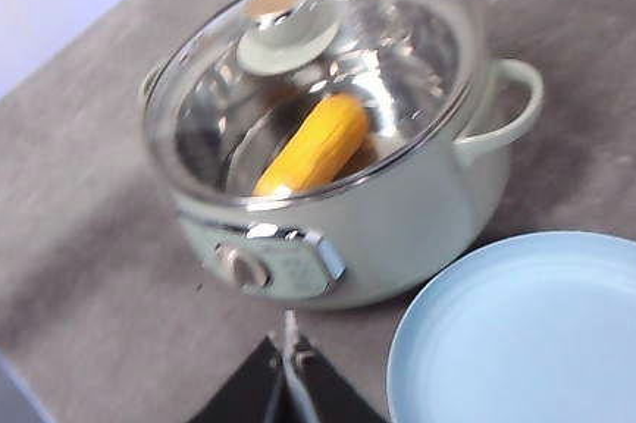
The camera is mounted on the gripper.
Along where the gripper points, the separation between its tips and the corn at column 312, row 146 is 34 cm.
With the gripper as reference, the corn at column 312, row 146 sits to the right.
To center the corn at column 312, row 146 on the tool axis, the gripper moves 2 cm to the right and 5 cm down.
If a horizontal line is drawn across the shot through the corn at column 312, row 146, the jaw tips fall below it.
